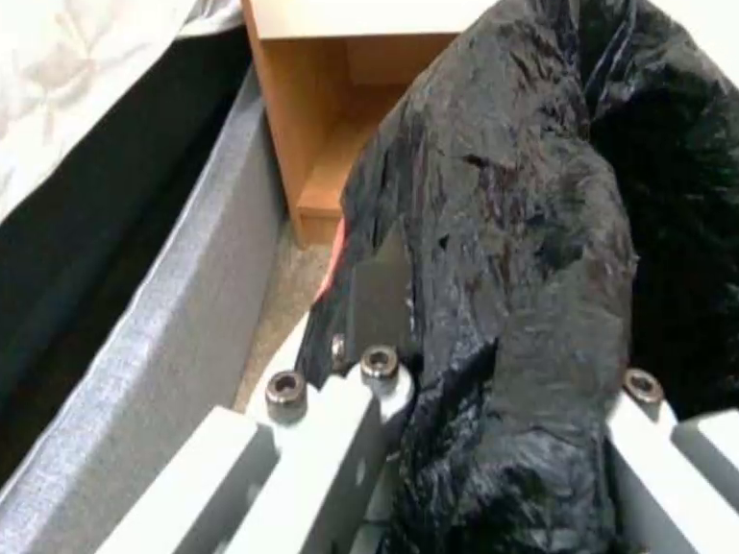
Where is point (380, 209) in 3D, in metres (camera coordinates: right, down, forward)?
(0.003, -0.014, 0.133)

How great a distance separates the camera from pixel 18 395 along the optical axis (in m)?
0.397

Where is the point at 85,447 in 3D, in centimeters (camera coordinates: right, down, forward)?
(-24.5, 11.0, 41.2)

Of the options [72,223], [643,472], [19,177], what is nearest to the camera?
[643,472]

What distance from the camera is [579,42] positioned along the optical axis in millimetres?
147

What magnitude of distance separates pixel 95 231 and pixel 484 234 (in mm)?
459

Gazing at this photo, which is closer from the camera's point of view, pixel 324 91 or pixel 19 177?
pixel 19 177

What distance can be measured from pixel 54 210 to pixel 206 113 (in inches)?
9.90

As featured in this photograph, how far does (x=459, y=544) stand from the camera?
8.4 cm

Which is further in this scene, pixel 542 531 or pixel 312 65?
pixel 312 65

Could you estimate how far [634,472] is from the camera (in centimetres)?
7.5

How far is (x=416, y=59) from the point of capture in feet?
2.873

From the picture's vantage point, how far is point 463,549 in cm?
8.4

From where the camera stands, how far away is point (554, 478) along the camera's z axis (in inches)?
3.06

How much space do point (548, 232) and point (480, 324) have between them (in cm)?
2.4

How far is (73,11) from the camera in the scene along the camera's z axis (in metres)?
0.379

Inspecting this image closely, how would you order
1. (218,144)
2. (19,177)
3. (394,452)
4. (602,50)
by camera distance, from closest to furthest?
(394,452) < (602,50) < (19,177) < (218,144)

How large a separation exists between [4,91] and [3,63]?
0.015m

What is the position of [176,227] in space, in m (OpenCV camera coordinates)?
(-0.228, -0.045, 0.559)

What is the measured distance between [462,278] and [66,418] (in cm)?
44.3

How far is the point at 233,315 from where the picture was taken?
62.2 centimetres

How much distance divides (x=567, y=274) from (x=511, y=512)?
0.039m
